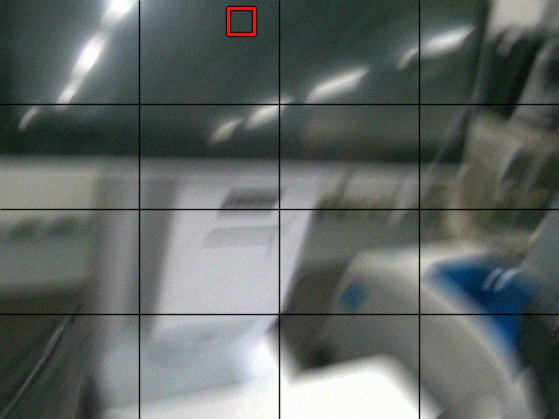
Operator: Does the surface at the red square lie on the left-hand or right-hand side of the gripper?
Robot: Left.
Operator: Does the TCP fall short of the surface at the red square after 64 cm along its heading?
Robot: No.
